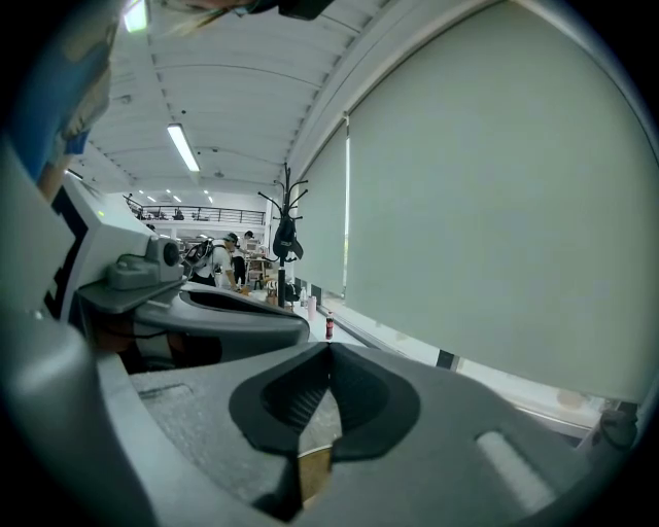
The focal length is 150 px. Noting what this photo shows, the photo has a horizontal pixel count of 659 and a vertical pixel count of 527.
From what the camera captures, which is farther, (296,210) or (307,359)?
(296,210)

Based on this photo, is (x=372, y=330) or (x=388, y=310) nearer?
(x=388, y=310)

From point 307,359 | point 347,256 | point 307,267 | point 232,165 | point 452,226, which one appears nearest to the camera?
point 307,359

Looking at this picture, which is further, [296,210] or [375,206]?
[296,210]

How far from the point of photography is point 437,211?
2.093 ft

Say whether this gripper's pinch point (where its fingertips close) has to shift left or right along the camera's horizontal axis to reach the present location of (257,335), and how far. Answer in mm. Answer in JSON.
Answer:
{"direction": "left", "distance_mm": 36}

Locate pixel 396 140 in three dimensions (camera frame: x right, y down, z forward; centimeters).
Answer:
(42.3, -80.9, 81.6)

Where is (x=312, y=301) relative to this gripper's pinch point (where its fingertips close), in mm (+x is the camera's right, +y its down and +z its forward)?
(-213, 362, 1604)

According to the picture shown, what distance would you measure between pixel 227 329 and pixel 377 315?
3.313 feet

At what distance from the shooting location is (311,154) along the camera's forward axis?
2103 millimetres

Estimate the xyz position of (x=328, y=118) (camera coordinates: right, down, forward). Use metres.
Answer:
(-0.037, -1.714, 1.440)

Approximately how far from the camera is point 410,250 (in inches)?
30.59

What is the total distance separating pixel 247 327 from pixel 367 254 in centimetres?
105.8

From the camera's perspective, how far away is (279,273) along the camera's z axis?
113.2cm

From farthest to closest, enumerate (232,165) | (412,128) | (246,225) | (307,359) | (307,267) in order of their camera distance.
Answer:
(246,225) → (232,165) → (307,267) → (412,128) → (307,359)

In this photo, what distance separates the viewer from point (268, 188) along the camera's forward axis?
3.653 meters

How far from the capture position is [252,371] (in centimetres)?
6.1

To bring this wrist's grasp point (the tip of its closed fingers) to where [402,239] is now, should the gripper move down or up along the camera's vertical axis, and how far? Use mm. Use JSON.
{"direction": "up", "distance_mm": 193}

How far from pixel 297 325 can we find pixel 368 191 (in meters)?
1.175

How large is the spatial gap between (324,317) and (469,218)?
1.687 m

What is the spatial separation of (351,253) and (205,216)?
742.9cm

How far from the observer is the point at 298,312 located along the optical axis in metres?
1.931

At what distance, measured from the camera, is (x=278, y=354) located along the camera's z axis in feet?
0.272

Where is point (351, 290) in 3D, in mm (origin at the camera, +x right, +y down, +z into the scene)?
(158, 216, 1243)

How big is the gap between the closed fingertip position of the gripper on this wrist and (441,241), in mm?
742

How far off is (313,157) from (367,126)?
129.7 centimetres

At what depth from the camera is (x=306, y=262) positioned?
224.7cm
